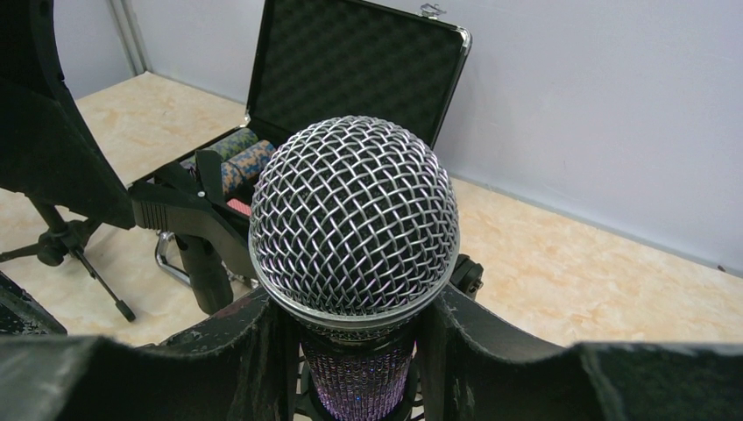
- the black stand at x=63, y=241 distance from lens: 392 millimeters.
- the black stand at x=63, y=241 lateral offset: 319 millimeters left.
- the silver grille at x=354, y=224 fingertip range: 72 millimeters.
